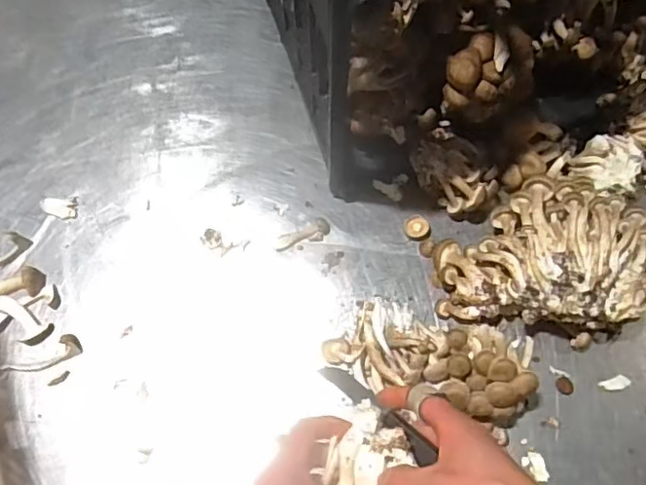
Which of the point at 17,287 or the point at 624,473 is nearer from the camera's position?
the point at 624,473

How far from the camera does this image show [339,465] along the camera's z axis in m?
0.417

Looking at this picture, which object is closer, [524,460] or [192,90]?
[524,460]

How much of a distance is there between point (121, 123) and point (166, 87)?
0.074 metres

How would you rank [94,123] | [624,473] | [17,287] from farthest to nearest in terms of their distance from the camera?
[94,123] > [17,287] > [624,473]

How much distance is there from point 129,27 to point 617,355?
2.385ft

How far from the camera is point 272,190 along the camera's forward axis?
690 millimetres

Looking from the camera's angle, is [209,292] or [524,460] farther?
[209,292]

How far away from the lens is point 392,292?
643mm

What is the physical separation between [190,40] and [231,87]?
97 mm

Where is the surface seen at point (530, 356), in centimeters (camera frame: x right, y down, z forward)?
(22.2, 12.2, 61.6)

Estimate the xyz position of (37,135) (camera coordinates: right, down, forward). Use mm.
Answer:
(-354, -132, 727)

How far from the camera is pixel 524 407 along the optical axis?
1.977 feet

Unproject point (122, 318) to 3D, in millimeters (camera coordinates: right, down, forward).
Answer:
(-218, 83, 634)

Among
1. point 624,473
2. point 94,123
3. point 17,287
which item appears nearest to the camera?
point 624,473

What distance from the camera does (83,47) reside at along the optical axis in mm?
774

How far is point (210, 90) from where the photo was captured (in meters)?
0.742

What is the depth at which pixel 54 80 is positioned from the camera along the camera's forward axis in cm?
75.4

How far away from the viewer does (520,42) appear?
0.600 m

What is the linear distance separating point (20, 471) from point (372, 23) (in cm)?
55.6

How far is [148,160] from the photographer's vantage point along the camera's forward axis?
2.333ft

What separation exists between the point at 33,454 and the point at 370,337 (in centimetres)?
36.1

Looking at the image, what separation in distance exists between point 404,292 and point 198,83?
0.374 m
